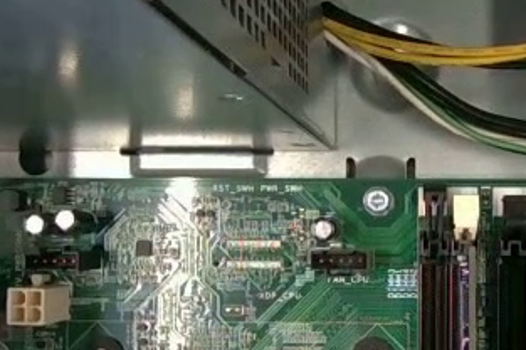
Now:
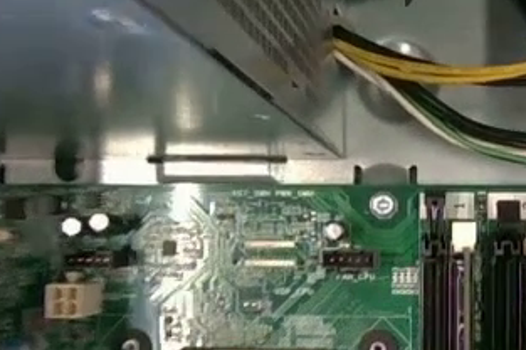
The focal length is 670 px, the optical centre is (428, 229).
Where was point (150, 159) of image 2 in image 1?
[124, 150]
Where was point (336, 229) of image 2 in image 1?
[326, 227]
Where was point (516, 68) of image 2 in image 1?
[524, 48]
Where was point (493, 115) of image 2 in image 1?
[498, 102]
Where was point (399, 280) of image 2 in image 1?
[395, 283]
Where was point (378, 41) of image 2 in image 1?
[373, 20]
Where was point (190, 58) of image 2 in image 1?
[130, 12]
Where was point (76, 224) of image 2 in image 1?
[39, 222]
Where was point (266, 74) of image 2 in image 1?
[236, 44]
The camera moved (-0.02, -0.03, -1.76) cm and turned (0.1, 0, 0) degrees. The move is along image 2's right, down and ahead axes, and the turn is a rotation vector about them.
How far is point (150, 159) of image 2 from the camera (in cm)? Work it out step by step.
Match in image 1: (124, 150)
Lens distortion: small
Corrected for the turn = (124, 150) rotated by (-0.1, 0, 0) degrees = (124, 151)
Parallax in x = 124 − 150 = -26 px
Pixels from centre = 124 − 428 = -304 px
Depth = (focal length × move right − pixels from centre × move ahead) / parallax = (670 × (-0.02) − (-304) × (-1.76)) / (-26) = (-13.4 − 535.04) / (-26) = -548.44 / (-26) = 21.1 cm
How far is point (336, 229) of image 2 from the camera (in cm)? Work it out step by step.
Match in image 1: (326, 227)
Lens distortion: small
Corrected for the turn = (326, 227) rotated by (-0.1, 0, 0) degrees = (326, 228)
Parallax in x = 326 − 336 = -10 px
Pixels from centre = 326 − 428 = -102 px
Depth = (focal length × move right − pixels from centre × move ahead) / parallax = (670 × (-0.02) − (-102) × (-1.76)) / (-10) = (-13.4 − 179.52) / (-10) = -192.92 / (-10) = 19.3 cm
